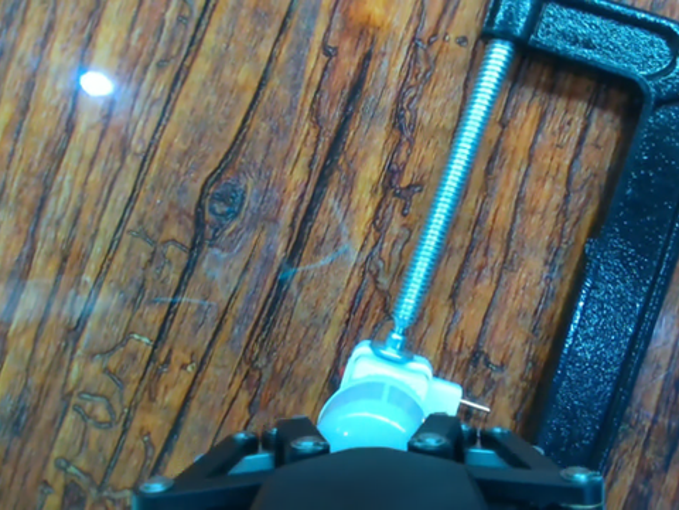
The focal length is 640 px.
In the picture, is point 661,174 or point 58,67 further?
point 58,67

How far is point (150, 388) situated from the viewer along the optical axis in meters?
0.374

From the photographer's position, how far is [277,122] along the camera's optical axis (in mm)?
359

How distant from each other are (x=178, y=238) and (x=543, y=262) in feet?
0.673

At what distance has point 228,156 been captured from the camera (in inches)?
14.27

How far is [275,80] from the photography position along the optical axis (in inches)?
14.13

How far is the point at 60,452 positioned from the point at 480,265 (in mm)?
263

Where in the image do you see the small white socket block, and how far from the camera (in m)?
(386, 386), 0.290 m

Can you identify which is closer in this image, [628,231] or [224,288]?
[628,231]

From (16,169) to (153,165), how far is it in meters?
0.078

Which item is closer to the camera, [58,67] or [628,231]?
[628,231]

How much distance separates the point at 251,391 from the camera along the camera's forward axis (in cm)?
36.8

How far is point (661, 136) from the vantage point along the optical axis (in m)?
0.325

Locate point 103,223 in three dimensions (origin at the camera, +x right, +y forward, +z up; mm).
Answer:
(-133, 373, 18)

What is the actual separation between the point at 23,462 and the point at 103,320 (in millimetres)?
95

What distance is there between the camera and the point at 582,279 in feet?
1.097

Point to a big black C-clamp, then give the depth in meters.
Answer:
[627,225], 0.328 meters

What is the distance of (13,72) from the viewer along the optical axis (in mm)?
373

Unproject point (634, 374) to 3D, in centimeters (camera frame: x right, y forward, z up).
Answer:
(15.7, 33.3, -6.4)
